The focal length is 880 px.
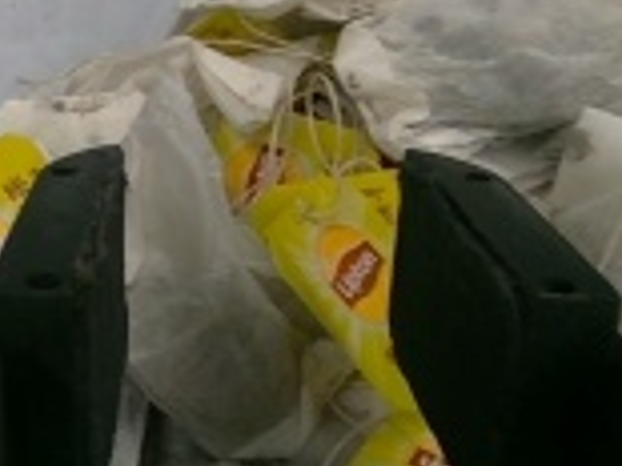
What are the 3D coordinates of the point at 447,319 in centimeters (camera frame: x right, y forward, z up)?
(1.3, 8.7, -0.8)

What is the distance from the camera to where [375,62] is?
146 mm

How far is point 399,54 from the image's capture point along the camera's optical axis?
5.79 inches

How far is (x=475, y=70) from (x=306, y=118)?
0.03m

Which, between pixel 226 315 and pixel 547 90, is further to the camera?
pixel 547 90

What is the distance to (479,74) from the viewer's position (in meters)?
0.14

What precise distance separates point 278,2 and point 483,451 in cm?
9.2

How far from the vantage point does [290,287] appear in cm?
12.7

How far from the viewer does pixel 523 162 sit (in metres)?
0.15

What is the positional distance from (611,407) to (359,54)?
3.44 inches

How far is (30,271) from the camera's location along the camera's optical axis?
7.5 cm

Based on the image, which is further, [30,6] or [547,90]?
[30,6]

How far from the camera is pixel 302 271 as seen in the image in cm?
12.5

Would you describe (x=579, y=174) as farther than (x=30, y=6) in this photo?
No

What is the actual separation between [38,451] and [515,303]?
4.2 cm

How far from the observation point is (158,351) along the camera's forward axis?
0.12 metres

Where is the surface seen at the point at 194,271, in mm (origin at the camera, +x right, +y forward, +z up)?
(-16, 119, -5)
